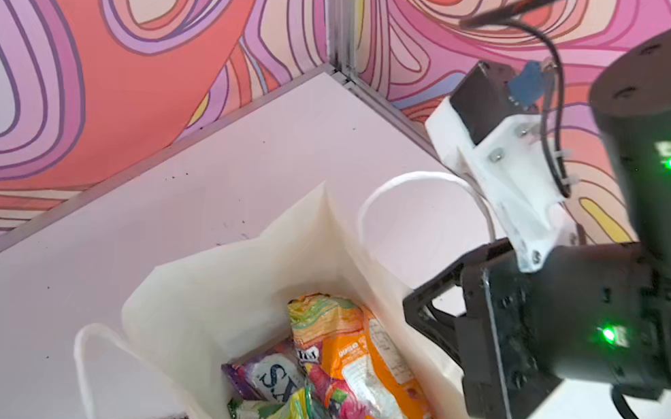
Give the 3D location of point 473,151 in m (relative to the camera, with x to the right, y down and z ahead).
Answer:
(0.064, -0.025, 0.201)

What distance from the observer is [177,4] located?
2.044 feet

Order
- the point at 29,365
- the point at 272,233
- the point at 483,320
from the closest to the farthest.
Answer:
the point at 483,320 → the point at 272,233 → the point at 29,365

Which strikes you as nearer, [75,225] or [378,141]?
[75,225]

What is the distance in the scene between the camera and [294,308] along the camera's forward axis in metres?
0.358

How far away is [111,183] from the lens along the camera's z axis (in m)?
0.695

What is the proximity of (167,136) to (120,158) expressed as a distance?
0.063 metres

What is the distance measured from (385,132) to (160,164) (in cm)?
31.2

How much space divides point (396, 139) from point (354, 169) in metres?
0.086

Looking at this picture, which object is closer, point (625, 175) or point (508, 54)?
point (625, 175)

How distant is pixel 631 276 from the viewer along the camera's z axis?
154 mm

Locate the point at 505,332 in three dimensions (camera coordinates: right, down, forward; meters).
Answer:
(0.071, 0.048, 0.180)

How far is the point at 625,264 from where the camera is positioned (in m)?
0.159

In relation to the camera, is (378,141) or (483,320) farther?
(378,141)

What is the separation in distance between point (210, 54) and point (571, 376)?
0.632 m

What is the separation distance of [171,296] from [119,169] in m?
0.432

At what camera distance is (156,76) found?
662mm

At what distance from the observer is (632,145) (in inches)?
4.50

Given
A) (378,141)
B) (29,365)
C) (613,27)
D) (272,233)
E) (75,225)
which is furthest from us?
(378,141)

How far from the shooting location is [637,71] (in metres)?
0.124

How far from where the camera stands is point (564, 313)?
0.175 m

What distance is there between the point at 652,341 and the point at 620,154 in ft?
0.242

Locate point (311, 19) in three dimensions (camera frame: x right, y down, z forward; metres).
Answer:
(-0.030, -0.285, 0.765)
